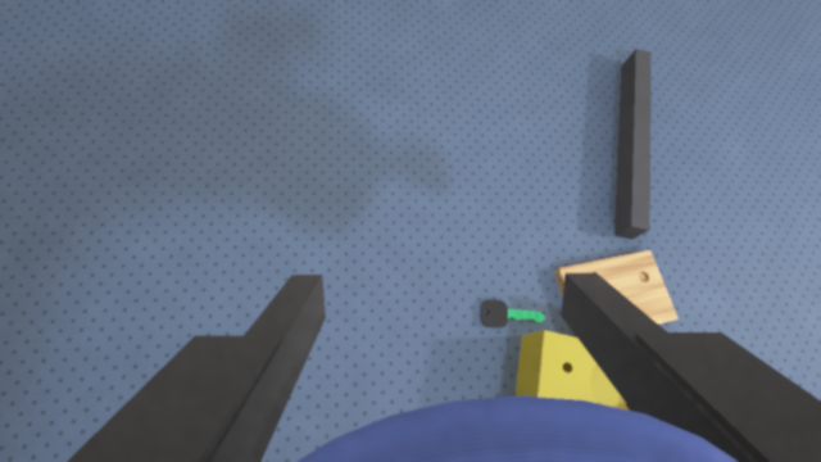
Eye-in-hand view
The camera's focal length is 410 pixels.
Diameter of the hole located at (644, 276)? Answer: 0.3 inches.
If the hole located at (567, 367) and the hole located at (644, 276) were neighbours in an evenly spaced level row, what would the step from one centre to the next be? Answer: 4.1 inches.
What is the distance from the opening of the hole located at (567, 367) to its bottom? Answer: 0.4 inches.
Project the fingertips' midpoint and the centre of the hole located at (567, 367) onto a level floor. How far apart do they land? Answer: 3.8 inches.
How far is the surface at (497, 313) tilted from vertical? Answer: 90°.
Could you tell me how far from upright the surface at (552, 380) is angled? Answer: 90°.
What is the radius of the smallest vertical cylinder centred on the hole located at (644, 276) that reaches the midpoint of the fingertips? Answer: 7.1 inches.
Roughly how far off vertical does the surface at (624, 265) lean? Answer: 90°.
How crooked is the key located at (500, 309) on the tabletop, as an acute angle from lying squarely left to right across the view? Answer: 4°.
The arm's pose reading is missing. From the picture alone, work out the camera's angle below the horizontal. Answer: 70°.
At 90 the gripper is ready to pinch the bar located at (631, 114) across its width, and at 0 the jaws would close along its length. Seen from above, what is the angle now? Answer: 78°.
